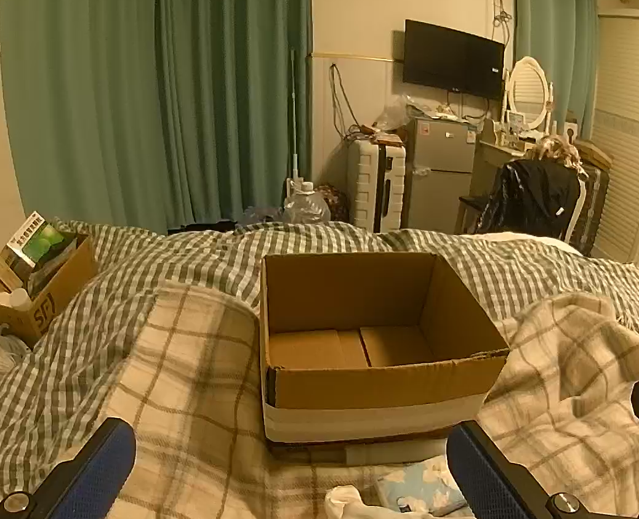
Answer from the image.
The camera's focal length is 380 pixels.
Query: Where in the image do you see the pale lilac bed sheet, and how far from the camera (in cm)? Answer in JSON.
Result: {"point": null, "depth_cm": null}
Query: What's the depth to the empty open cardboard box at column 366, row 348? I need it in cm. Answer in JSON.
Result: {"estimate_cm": 44.8}
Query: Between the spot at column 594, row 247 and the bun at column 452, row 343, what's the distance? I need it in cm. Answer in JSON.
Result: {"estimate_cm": null}
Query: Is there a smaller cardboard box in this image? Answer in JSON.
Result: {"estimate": true}
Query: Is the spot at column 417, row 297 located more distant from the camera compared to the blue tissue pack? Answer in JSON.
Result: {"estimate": true}
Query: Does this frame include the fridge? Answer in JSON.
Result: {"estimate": true}
